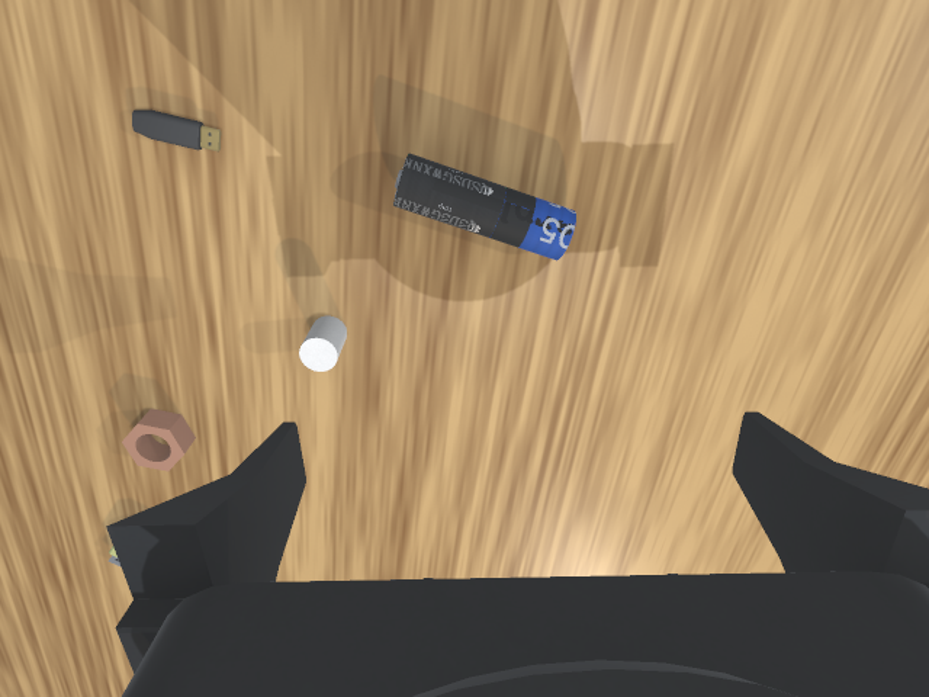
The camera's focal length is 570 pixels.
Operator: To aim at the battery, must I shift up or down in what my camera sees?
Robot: Up.
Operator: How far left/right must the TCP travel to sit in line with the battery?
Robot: 0.5 cm left.
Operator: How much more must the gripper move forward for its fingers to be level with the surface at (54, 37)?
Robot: ~12.5 cm.
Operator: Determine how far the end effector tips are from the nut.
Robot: ~22.9 cm.
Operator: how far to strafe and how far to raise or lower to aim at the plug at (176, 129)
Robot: 12.3 cm left / 6.1 cm up.
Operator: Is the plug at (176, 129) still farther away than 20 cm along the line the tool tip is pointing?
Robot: No.
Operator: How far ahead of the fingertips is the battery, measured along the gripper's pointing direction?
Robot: ~10.8 cm.
